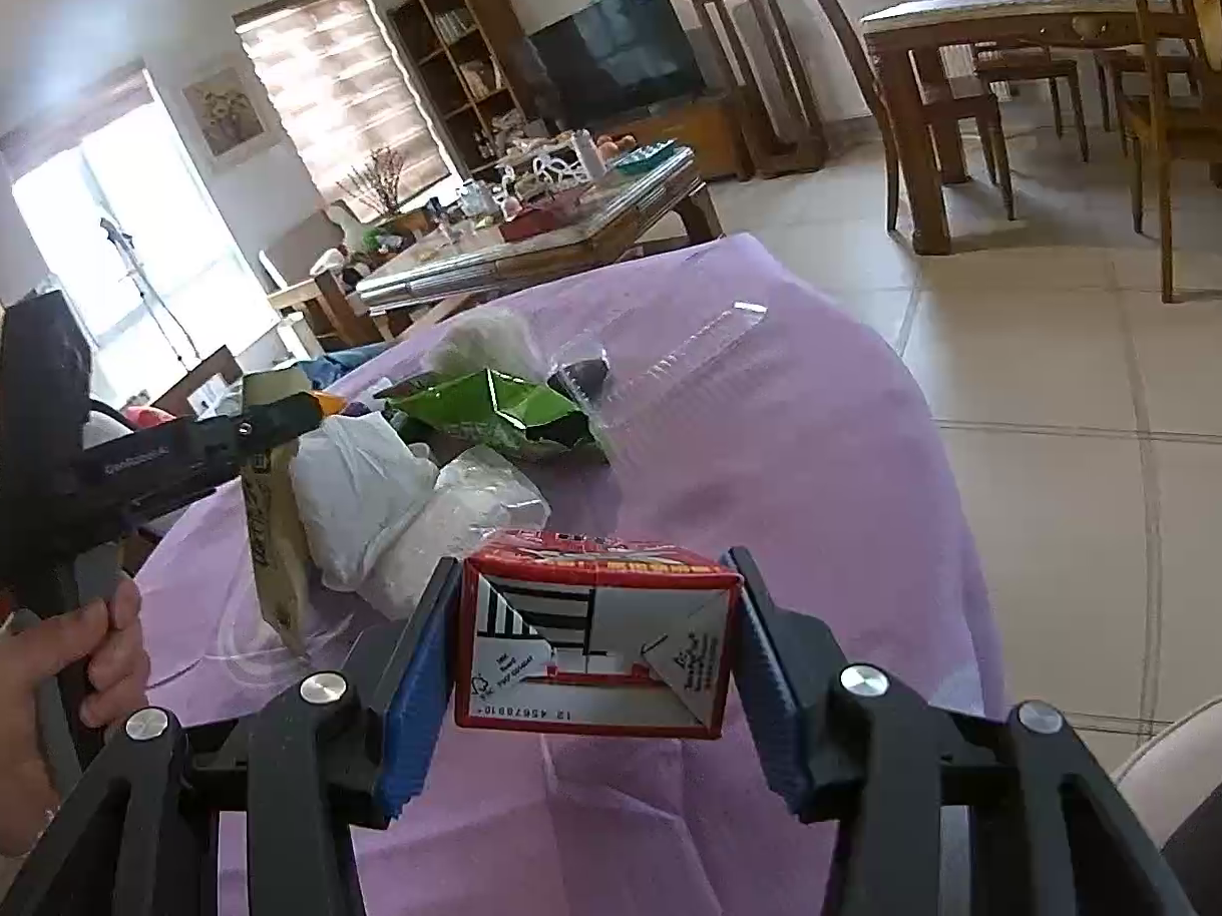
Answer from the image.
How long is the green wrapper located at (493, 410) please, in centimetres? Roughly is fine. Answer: about 10 cm
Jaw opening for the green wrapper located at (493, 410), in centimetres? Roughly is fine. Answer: about 4 cm
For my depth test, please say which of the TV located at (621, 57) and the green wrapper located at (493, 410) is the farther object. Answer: the TV
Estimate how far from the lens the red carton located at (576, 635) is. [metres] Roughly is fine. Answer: about 0.10 m
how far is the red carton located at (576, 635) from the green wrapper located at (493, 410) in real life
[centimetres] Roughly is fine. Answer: about 21 cm
